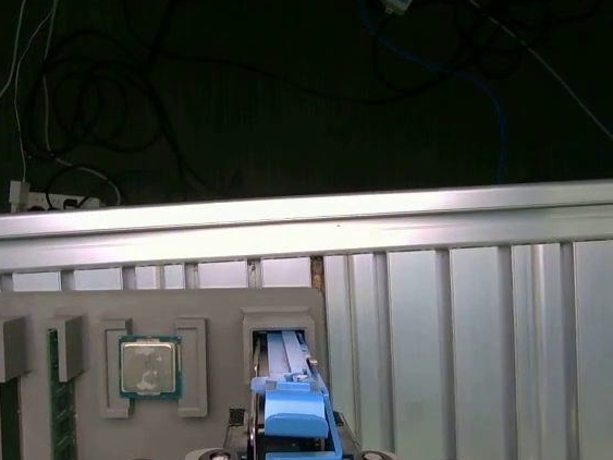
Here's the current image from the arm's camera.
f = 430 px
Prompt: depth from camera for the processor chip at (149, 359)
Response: 25.5 cm.

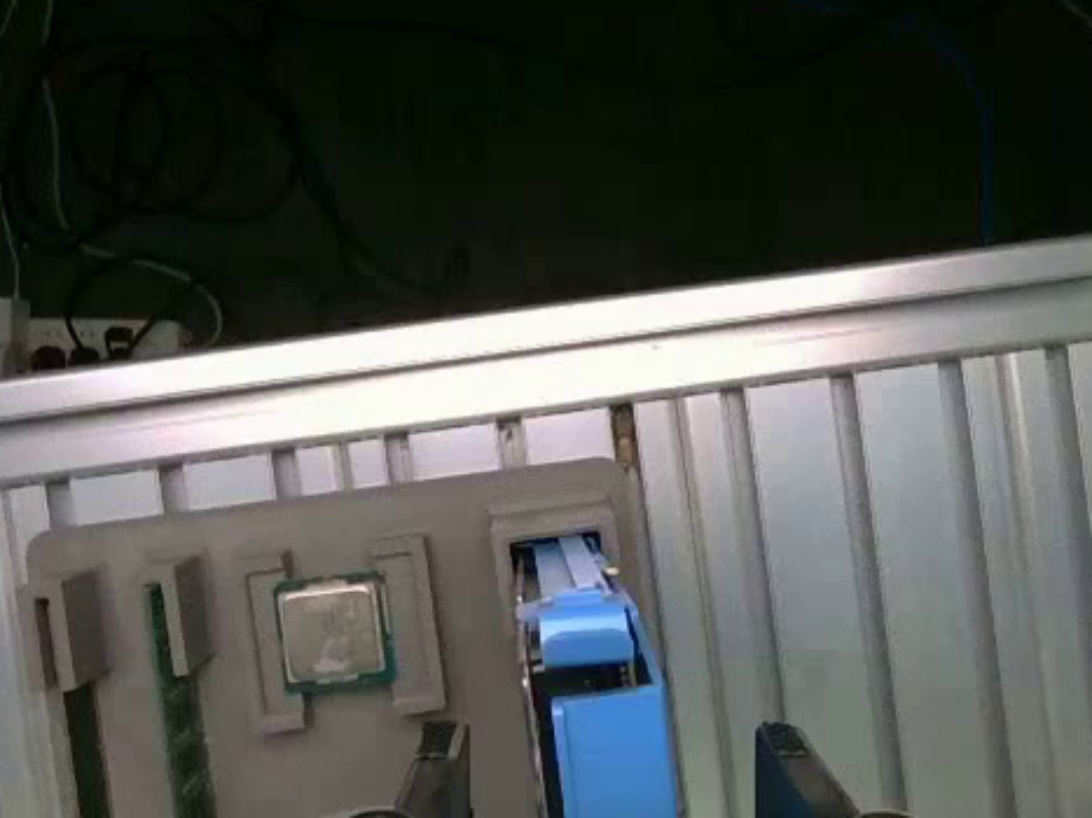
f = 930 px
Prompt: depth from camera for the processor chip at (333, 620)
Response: 30.6 cm.

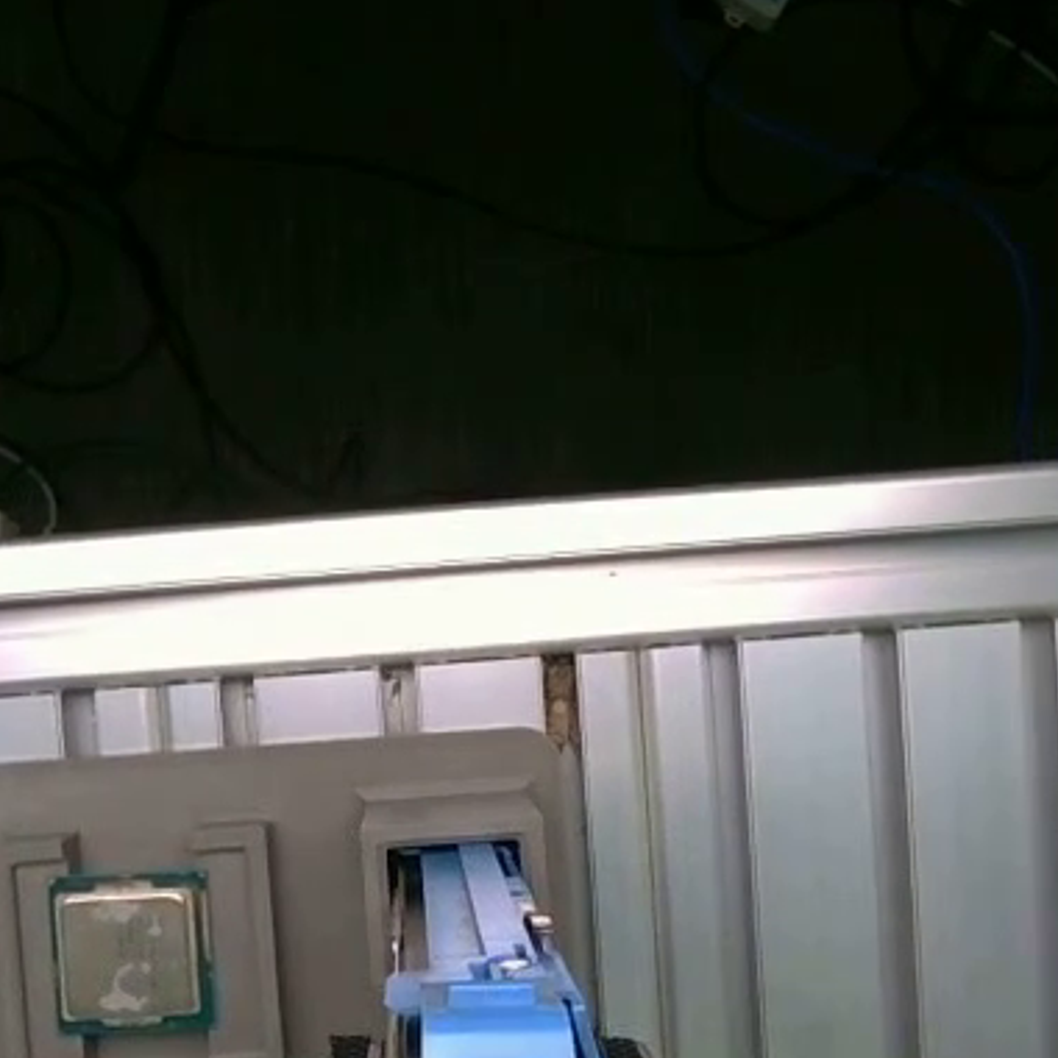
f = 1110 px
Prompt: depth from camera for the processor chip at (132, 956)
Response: 25.4 cm.

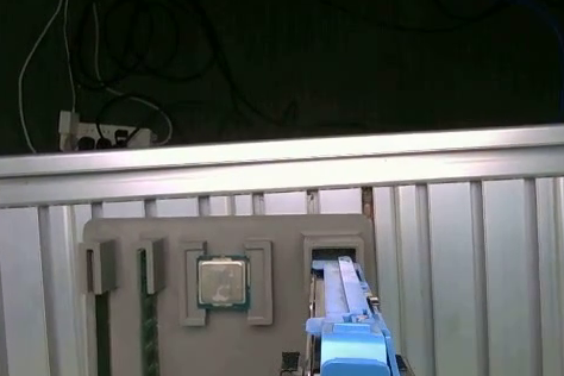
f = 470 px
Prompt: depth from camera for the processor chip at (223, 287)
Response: 32.7 cm.

